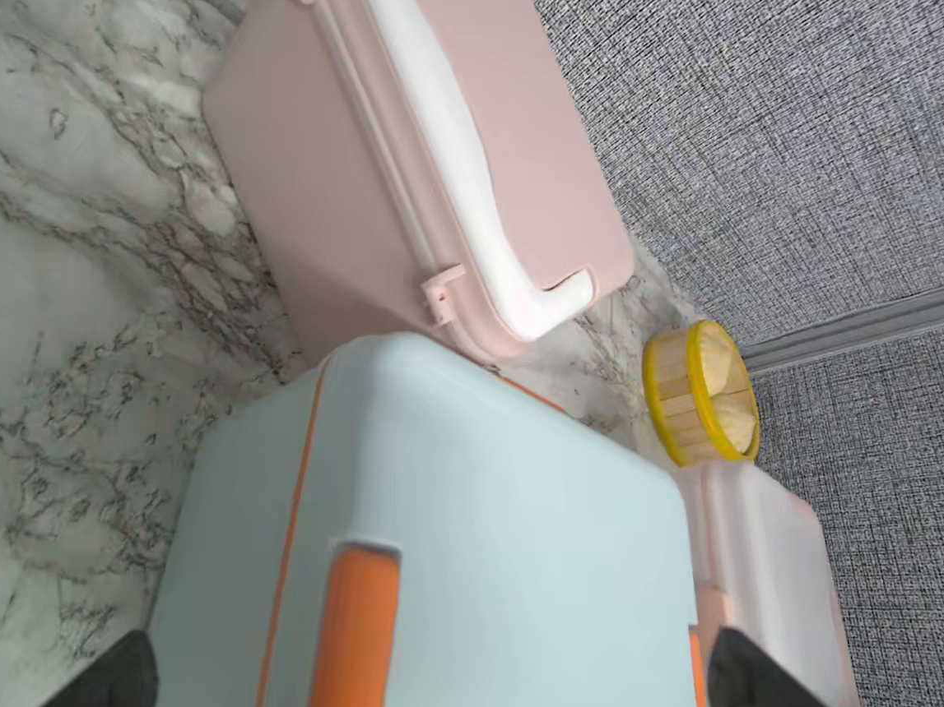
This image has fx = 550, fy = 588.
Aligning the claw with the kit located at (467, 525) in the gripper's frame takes 1.5 cm to the right and 3.9 cm down.
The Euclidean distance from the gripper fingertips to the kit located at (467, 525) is 8.1 cm.
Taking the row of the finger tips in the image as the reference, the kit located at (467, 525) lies above it.
